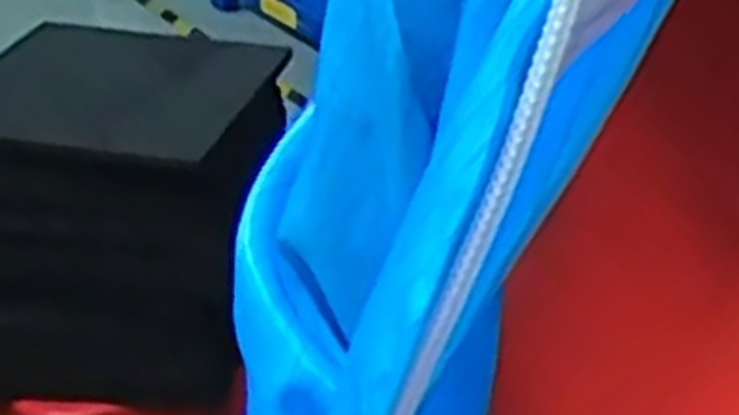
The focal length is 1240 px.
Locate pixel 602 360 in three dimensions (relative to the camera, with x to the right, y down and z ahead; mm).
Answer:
(33, 21, 172)

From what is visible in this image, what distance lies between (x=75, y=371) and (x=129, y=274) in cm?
10.8

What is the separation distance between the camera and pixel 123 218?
3.330 ft

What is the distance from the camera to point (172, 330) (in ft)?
3.636

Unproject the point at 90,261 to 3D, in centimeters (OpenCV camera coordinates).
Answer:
(-22.5, 4.4, 103.5)

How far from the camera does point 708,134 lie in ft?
0.545

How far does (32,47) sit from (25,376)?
281 millimetres

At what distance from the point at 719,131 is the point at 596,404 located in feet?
0.138

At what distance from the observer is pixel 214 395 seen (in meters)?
1.176

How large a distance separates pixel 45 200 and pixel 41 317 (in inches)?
4.85

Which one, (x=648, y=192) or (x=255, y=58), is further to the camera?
(x=255, y=58)

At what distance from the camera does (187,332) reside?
1119 millimetres

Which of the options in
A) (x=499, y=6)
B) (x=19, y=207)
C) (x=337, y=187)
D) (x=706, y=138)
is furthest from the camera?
(x=19, y=207)

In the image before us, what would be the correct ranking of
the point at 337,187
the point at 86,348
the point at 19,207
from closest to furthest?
1. the point at 337,187
2. the point at 19,207
3. the point at 86,348

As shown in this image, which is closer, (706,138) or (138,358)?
(706,138)

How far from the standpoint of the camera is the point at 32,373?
1.079 meters

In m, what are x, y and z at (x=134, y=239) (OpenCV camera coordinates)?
(-0.189, 0.026, 1.035)

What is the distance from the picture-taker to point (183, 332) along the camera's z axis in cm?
111.6

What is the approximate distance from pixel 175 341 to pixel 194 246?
106 millimetres

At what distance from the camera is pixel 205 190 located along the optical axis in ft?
3.425

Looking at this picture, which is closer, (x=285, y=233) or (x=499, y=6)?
(x=499, y=6)

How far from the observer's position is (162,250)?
105.5 centimetres

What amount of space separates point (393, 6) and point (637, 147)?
3.24 inches
